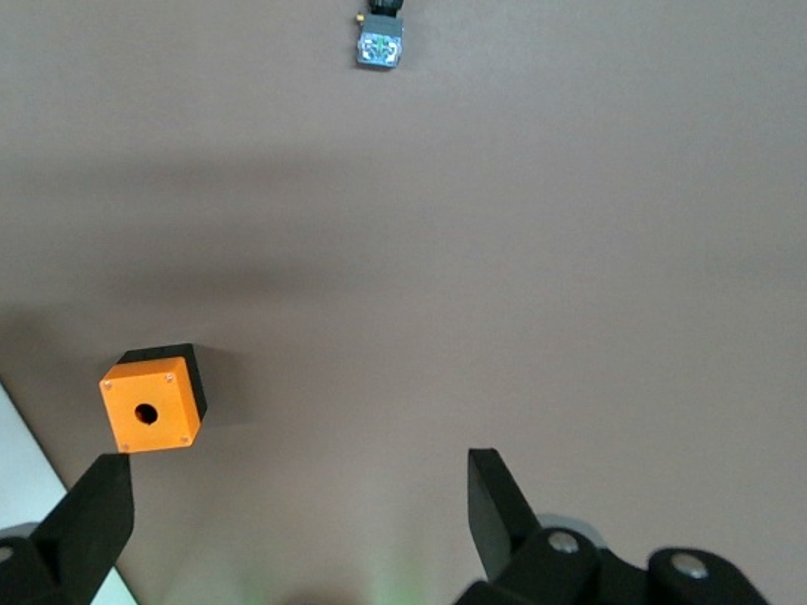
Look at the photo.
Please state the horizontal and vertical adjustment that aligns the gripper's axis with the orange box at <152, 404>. It's 15.6 centimeters to the left and 12.1 centimeters down in the gripper's frame.
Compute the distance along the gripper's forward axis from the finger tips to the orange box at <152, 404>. 35.0 centimeters or so.
